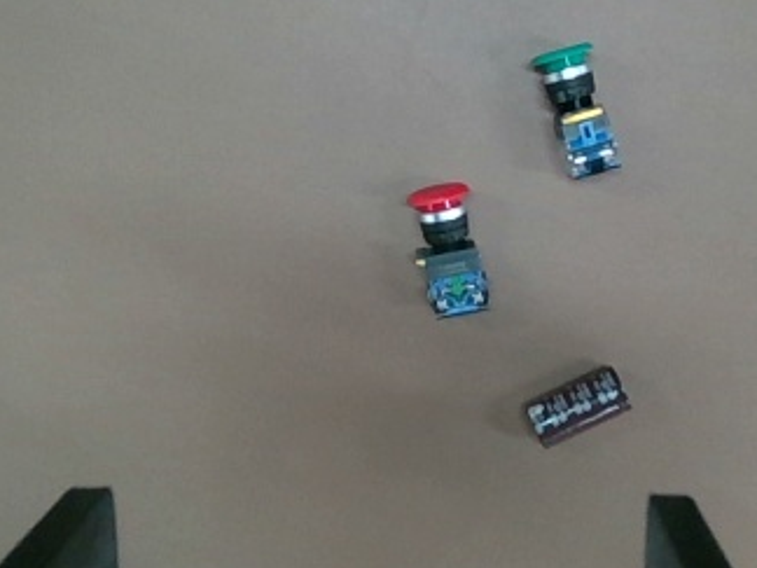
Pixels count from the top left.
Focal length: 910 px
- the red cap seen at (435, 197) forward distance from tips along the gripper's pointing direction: 38.7 cm
